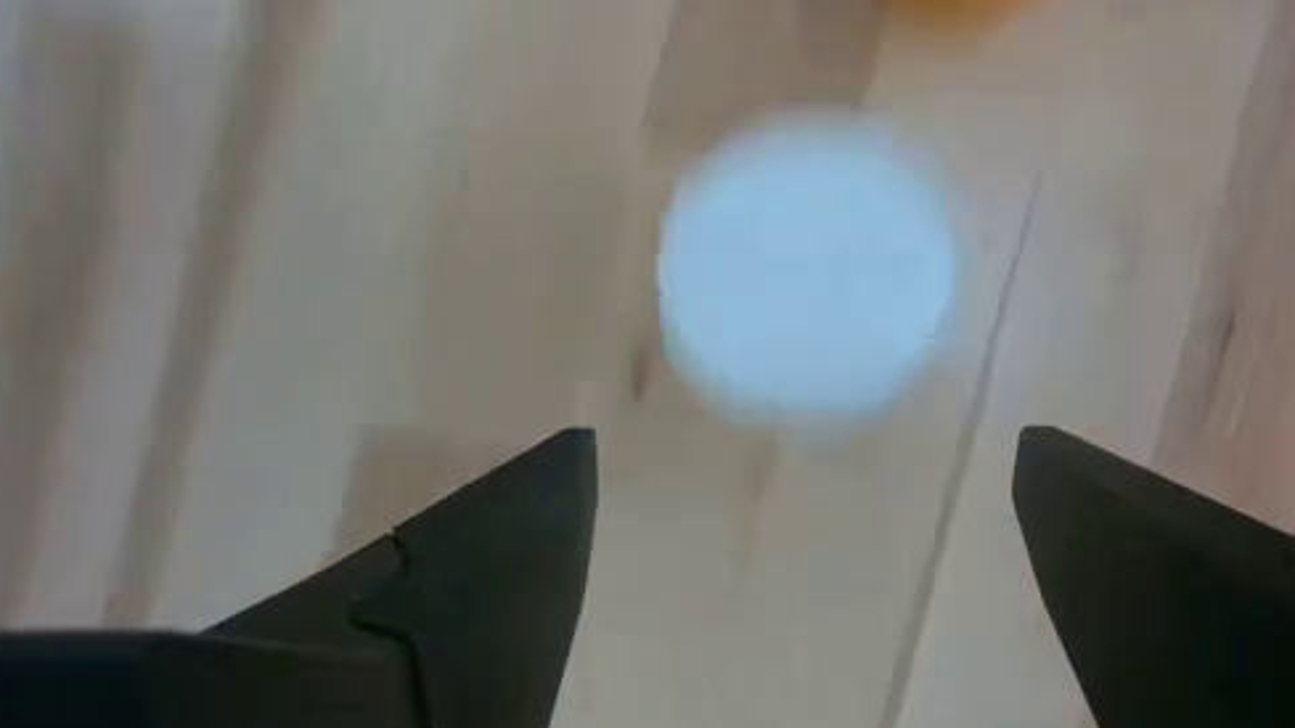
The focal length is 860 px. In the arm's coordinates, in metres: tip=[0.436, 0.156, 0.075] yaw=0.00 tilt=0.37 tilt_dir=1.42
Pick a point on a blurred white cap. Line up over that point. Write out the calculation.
Blurred white cap: pixel (809, 266)
Going straight down, the gripper lands at: (792, 440)
Gap right in the image ≈ 0.002 m
Gap up in the image ≈ 0.025 m
Image right, in the arm's axes = (cos(yaw), sin(yaw)) = (cos(0.00), sin(0.00)) = (1.000, 0.000)
Image up, in the arm's axes = (-sin(yaw), cos(yaw)) = (0.000, 1.000)
Move = gap right × image right + gap up × image up = 0.002 × (1.000, 0.000) + 0.025 × (0.000, 1.000) = (0.002, 0.025) m
Target = tip + move = (0.436, 0.156) + (0.002, 0.025) = (0.438, 0.181) m
Length of the move = √(0.002² + 0.025²) = 0.025 m
Lined up before the move (within 0.02 m)? 0.025 ≥ 0.02, so no
